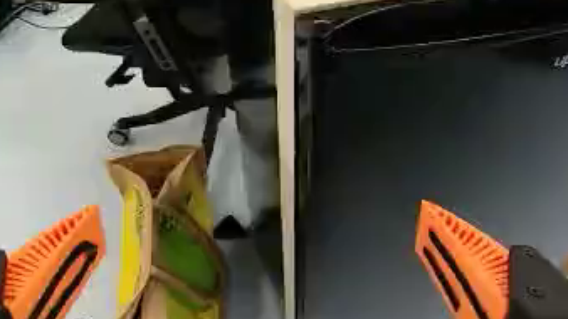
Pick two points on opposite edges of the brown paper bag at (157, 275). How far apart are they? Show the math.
Real size: about 24.0 cm
Endpoints: (120, 277), (226, 272)
Apparent size = sqrt((226 - 120)^2 + (277 - 272)^2) = 106 px
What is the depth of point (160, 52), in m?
0.808
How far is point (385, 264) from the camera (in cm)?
48.9
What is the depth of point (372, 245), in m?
0.448
